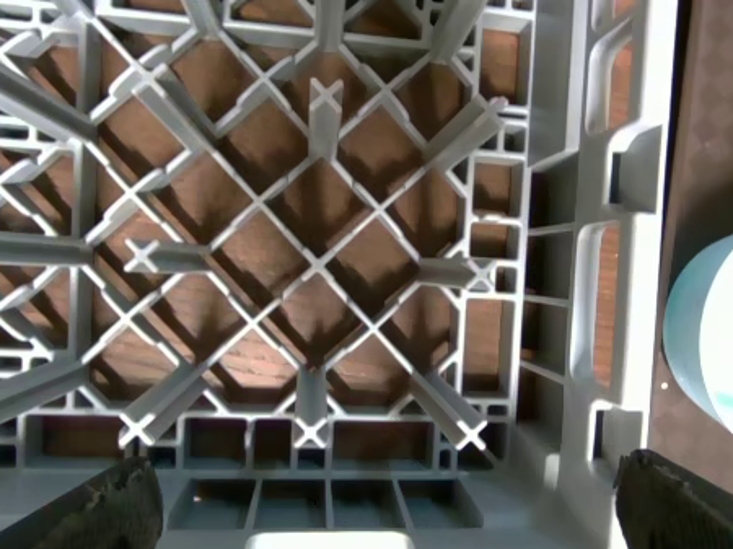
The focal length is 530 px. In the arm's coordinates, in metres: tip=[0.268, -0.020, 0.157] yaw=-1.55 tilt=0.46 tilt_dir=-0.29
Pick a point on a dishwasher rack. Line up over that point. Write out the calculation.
Dishwasher rack: at (346, 326)
Spot straight below the gripper: (331, 356)
Error right in the image ≈ 0.007 m
Error up in the image ≈ 0.014 m
Image right, in the arm's axes = (cos(yaw), sin(yaw)) = (cos(-1.55), sin(-1.55)) = (0.021, -1.000)
Image up, in the arm's axes = (-sin(yaw), cos(yaw)) = (1.000, 0.021)
Move = error right × image right + error up × image up = 0.007 × (0.021, -1.000) + 0.014 × (1.000, 0.021) = (0.014, -0.007) m
Target = tip + move = (0.268, -0.020) + (0.014, -0.007) = (0.282, -0.027) m
Length of the move = √(0.014² + (-0.007)²) = 0.016 m
Lined up to begin with (within 0.02 m)? 0.016 < 0.02, so yes
